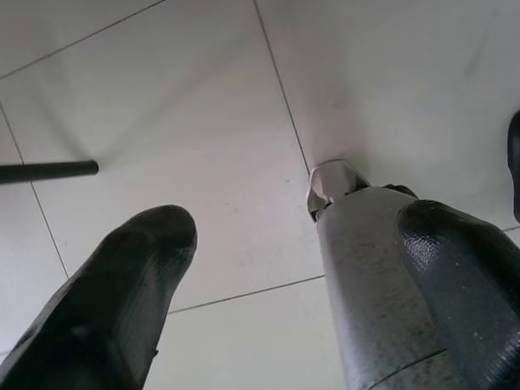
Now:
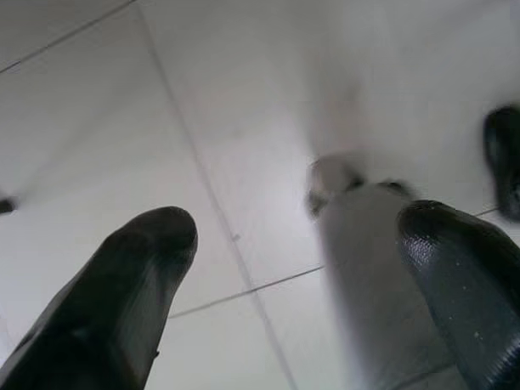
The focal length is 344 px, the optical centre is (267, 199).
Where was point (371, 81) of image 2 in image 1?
[496, 68]
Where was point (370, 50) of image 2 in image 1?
[498, 35]
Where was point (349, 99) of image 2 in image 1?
[469, 87]
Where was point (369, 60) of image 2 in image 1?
[495, 46]
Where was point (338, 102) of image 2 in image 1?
[457, 90]
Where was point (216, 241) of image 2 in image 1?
[316, 225]
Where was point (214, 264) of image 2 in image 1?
[312, 247]
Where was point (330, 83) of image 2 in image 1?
[450, 70]
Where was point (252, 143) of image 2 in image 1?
[362, 129]
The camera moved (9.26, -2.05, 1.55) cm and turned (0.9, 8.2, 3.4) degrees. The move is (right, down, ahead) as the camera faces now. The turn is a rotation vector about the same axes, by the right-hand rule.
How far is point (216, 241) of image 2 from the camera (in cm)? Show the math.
Same point in image 1: (316, 225)
Lens distortion: small
Without the rotation = (316, 225) rotated by (-0.9, -8.2, -3.4) degrees = (268, 229)
Disparity in x = 268 - 216 = 52 px
Pixels from centre = 268 - 267 = 1 px
Depth = (focal length × move right - pixels from centre × move ahead) / disparity = (344 × 9.26 - 1 × 1.55) / 52 = (3185.44 - 1.55) / 52 = 3183.89 / 52 = 61.2 cm
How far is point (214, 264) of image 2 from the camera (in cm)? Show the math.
Same point in image 1: (312, 247)
Lens distortion: small
Without the rotation = (312, 247) rotated by (-0.9, -8.2, -3.4) degrees = (265, 251)
Disparity in x = 265 - 214 = 51 px
Pixels from centre = 265 - 267 = -2 px
Depth = (focal length × move right - pixels from centre × move ahead) / disparity = (344 × 9.26 - (-2) × 1.55) / 51 = (3185.44 - (-3.1)) / 51 = 3188.54 / 51 = 62.5 cm
